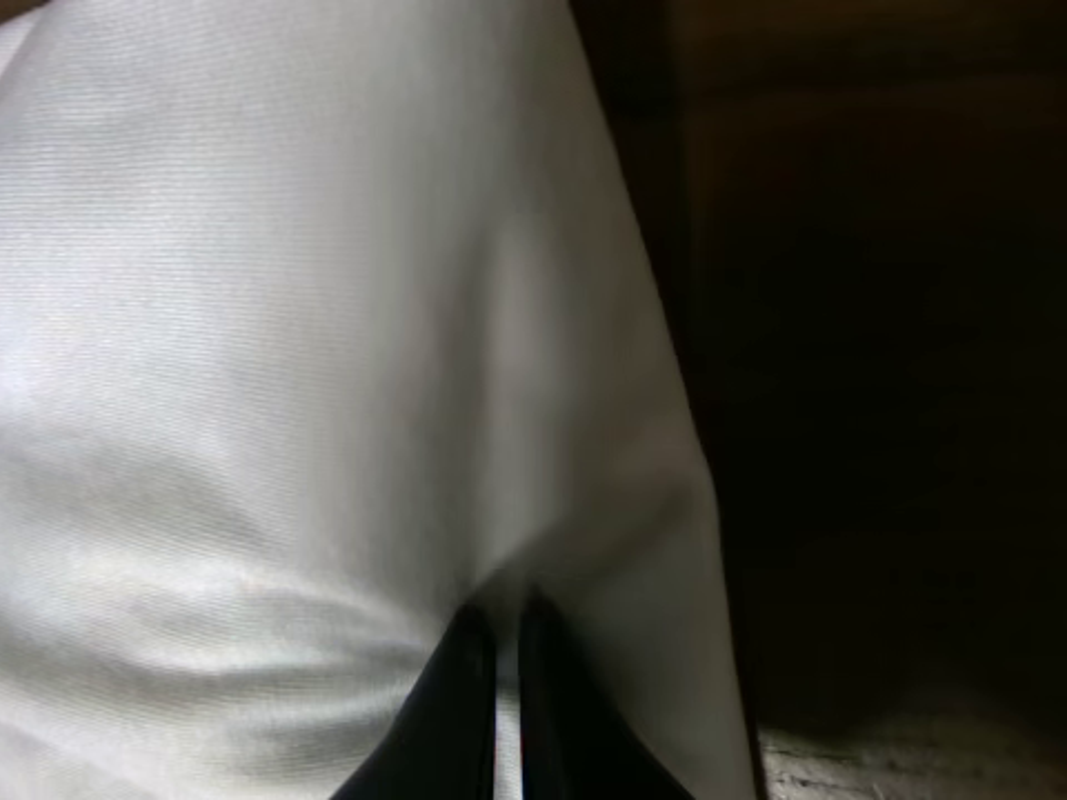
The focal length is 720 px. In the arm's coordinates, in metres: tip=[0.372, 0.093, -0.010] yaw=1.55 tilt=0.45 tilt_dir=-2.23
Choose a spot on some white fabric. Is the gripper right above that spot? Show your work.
White fabric: at (241, 392)
Where the gripper would land: (503, 661)
Error right in the image ~ -0.037 m
Error up in the image ~ 0.034 m
Image right, in the arm's axes = (cos(yaw), sin(yaw)) = (cos(1.55), sin(1.55)) = (0.021, 1.000)
Image up, in the arm's axes = (-sin(yaw), cos(yaw)) = (-1.000, 0.021)
Move = error right * image right + error up * image up = -0.037 * (0.021, 1.000) + 0.034 * (-1.000, 0.021) = (-0.035, -0.036) m
New position = tip + move = (0.372, 0.093) + (-0.035, -0.036) = (0.337, 0.057) m
Length of the move = sqrt((-0.035)**2 + (-0.036)**2) = 0.050 m
Lined up (within 0.02 m)? 0.050 >= 0.02, so no
